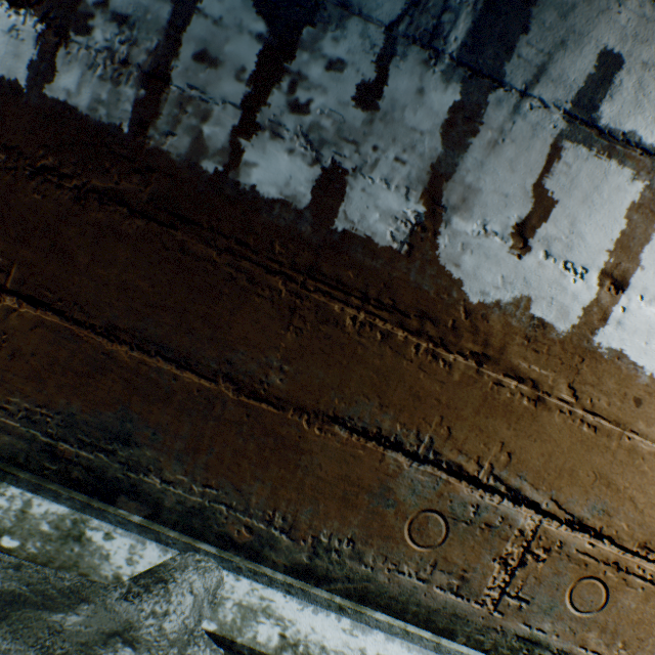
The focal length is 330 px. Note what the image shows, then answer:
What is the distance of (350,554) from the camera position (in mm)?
924

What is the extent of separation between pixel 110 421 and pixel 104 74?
883mm

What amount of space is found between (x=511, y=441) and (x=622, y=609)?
24.1 inches

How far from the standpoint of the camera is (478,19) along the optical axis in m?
0.81

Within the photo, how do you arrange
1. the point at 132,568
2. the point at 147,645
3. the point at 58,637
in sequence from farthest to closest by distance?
the point at 132,568 > the point at 147,645 > the point at 58,637

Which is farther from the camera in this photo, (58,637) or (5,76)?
(5,76)

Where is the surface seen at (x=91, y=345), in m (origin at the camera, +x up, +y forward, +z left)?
(-0.05, 0.87, 0.62)

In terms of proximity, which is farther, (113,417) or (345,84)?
(113,417)

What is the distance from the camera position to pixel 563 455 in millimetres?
905

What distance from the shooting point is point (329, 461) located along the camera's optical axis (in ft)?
2.95

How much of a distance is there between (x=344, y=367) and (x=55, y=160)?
0.90 m

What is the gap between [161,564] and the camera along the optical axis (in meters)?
0.87

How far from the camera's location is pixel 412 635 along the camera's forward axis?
0.93 m

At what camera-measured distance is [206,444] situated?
0.89m

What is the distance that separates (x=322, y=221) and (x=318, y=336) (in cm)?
30

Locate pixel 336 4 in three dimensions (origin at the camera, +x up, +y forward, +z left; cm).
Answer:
(79, 80, -2)

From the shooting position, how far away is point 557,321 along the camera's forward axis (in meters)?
0.87

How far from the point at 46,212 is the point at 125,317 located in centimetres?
33

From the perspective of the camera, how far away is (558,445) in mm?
903

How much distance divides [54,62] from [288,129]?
0.59 meters

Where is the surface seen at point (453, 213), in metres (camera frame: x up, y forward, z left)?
(0.29, 0.85, -0.33)

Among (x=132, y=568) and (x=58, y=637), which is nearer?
(x=58, y=637)

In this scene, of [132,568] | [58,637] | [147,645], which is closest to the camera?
[58,637]
